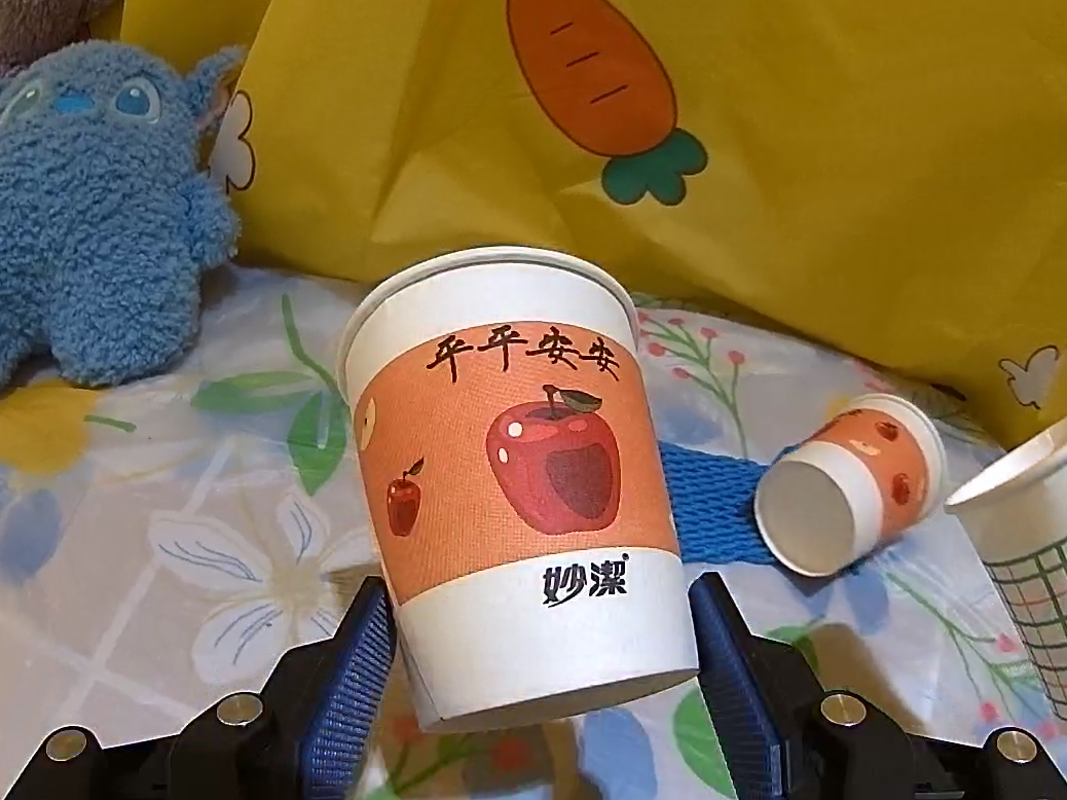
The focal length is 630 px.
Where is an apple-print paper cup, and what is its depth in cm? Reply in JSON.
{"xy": [515, 481], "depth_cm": 9.8}
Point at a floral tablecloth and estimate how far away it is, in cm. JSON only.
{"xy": [37, 605], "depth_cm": 15.9}
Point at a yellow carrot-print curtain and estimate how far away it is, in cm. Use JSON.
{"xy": [757, 39], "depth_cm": 29.2}
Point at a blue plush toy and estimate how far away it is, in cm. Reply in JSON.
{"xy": [68, 214], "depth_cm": 21.0}
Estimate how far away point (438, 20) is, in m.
0.24
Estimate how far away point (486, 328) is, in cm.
10.9
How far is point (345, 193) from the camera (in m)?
0.28
